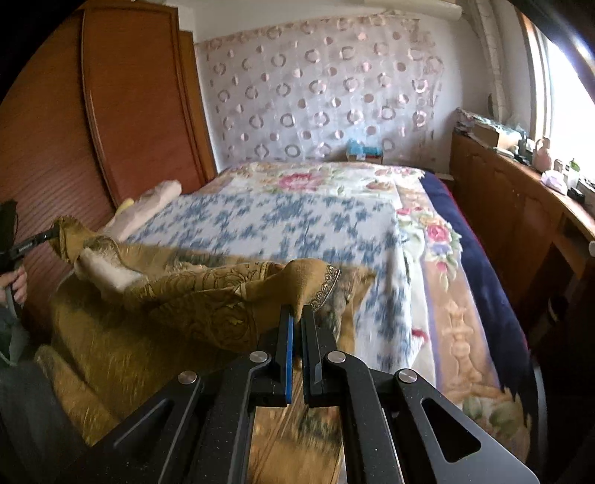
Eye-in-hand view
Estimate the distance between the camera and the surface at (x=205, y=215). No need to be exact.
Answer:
The range from the camera to the surface at (x=205, y=215) is 0.5 m.
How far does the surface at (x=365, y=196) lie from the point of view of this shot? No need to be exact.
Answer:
The camera sees the surface at (x=365, y=196) at a depth of 1.1 m.
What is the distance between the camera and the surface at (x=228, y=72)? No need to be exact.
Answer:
The camera sees the surface at (x=228, y=72) at a depth of 1.7 m.
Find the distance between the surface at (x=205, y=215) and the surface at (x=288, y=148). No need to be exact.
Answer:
A straight line from the surface at (x=205, y=215) to the surface at (x=288, y=148) would be 1.9 m long.
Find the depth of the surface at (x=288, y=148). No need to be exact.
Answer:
From where the picture was taken, the surface at (x=288, y=148) is about 2.2 m away.
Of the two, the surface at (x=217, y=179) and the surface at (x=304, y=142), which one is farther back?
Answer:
Comparing the surface at (x=217, y=179) with the surface at (x=304, y=142), the object at greater depth is the surface at (x=304, y=142).
